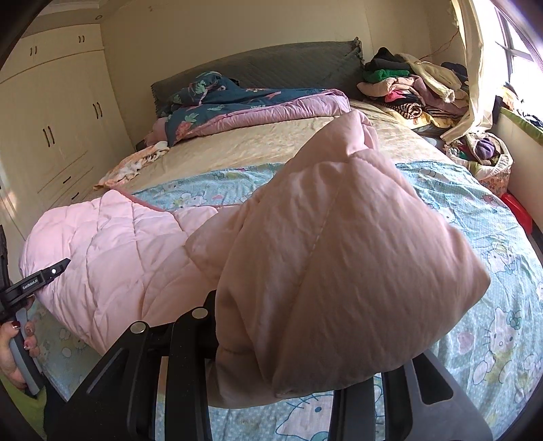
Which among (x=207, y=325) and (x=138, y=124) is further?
(x=138, y=124)

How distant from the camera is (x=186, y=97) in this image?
1.243 m

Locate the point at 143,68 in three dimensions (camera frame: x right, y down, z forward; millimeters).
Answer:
(-1516, -1844, 1613)

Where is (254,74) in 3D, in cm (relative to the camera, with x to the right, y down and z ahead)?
(-14.9, -137.1, 156.4)

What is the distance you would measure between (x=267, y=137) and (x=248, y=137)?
4.63 inches

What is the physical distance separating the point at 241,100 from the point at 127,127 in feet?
6.748

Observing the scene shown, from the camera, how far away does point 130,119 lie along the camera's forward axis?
2.071 metres

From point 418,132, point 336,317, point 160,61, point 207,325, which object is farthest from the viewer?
point 160,61

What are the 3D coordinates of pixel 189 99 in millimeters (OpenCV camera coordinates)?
(-588, -898, 1239)

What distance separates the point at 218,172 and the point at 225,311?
23.23 inches

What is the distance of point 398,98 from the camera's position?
1.081 m

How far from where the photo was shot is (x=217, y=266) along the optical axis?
14.0cm

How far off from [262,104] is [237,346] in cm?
132.0

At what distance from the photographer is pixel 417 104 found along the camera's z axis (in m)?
1.033

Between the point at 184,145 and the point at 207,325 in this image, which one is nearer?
the point at 207,325

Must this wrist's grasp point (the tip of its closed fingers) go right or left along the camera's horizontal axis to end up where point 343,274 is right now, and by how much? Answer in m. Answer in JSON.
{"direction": "right", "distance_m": 0.018}

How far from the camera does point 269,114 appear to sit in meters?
1.088

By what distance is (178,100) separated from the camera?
128.6cm

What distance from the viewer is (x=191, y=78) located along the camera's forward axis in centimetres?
159.5

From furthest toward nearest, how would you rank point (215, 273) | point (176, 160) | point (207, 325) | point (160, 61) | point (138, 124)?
point (138, 124), point (160, 61), point (176, 160), point (215, 273), point (207, 325)

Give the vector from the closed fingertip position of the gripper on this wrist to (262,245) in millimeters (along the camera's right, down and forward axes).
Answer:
(-3, -29, -63)

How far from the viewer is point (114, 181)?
2.872 feet

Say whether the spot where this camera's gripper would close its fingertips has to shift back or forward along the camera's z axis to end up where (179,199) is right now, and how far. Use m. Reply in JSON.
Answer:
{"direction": "forward", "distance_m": 0.419}

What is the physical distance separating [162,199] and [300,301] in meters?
0.625

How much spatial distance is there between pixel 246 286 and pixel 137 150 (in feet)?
8.421

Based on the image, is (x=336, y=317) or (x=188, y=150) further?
(x=188, y=150)

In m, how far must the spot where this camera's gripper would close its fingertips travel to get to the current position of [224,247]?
0.044
